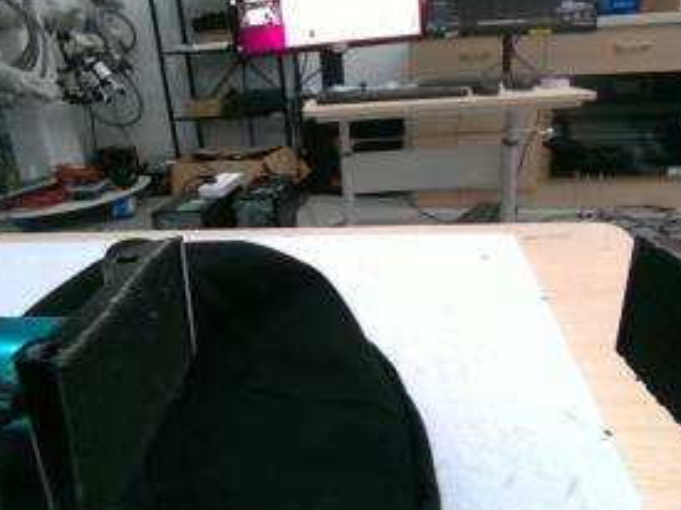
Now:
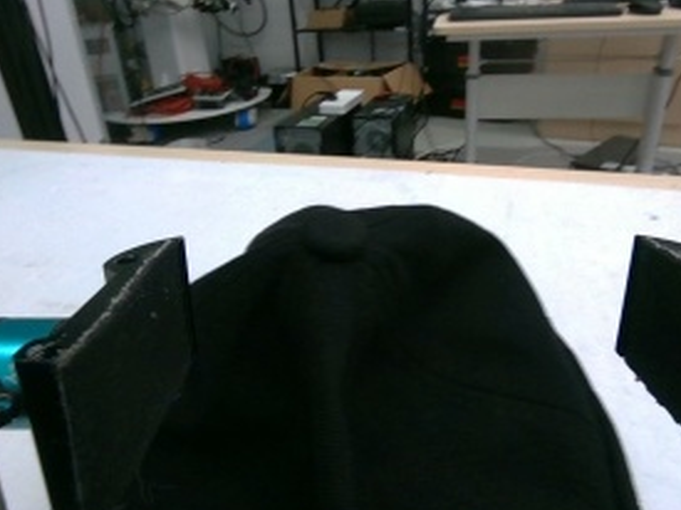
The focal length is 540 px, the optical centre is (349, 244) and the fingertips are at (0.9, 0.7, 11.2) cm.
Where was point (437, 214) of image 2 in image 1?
[248, 246]
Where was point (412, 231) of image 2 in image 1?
[219, 259]
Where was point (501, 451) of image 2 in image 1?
[310, 446]
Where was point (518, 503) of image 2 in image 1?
[325, 489]
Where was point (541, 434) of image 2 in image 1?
[346, 427]
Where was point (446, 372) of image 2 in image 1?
[262, 384]
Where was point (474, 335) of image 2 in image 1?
[288, 350]
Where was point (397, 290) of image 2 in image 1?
[207, 312]
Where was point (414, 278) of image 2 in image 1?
[228, 302]
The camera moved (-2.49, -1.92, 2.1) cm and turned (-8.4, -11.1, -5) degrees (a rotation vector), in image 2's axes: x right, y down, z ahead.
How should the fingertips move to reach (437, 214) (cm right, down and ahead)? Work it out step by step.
Same point in image 1: (248, 246)
Lens distortion: small
With the camera's turn undone = (248, 246) rotated by (8.4, 11.1, 5) degrees = (357, 163)
Parallax in x = 357 - 437 = -80 px
Pixels from centre = 357 - 349 = 8 px
Depth = (focal length × move right - pixels from centre × move ahead) / parallax = (540 × (-2.49) - 8 × 2.1) / (-80) = (-1344.6 - 16.8) / (-80) = -1361.4 / (-80) = 17.0 cm
Right of the camera = (x - centre x) × depth / focal length = (437 - 349) × 17.0 / 540 = 2.8 cm
Down from the camera = (y - centre y) × depth / focal length = (214 - 244) × 17.0 / 540 = -0.9 cm
From the fingertips = (right, down, depth) - fingertips = (2.8, -0.9, 17.0) - (0.9, 0.7, 11.2) = (1.9, -1.6, 5.8) cm
Between the fingers? no
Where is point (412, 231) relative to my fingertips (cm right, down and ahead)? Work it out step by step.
Same point in image 1: (219, 259)
Lens distortion: small
With the camera's turn undone = (219, 259) rotated by (8.4, 11.1, 5) degrees = (328, 173)
Parallax in x = 328 - 412 = -84 px
Pixels from centre = 328 - 349 = -21 px
Depth = (focal length × move right - pixels from centre × move ahead) / parallax = (540 × (-2.49) - (-21) × 2.1) / (-84) = (-1344.6 - (-44.1)) / (-84) = -1300.5 / (-84) = 15.5 cm
Right of the camera = (x - centre x) × depth / focal length = (412 - 349) × 15.5 / 540 = 1.8 cm
Down from the camera = (y - centre y) × depth / focal length = (231 - 244) × 15.5 / 540 = -0.4 cm
From the fingertips = (right, down, depth) - fingertips = (1.8, -0.4, 15.5) - (0.9, 0.7, 11.2) = (0.9, -1.1, 4.3) cm
Between the fingers? no
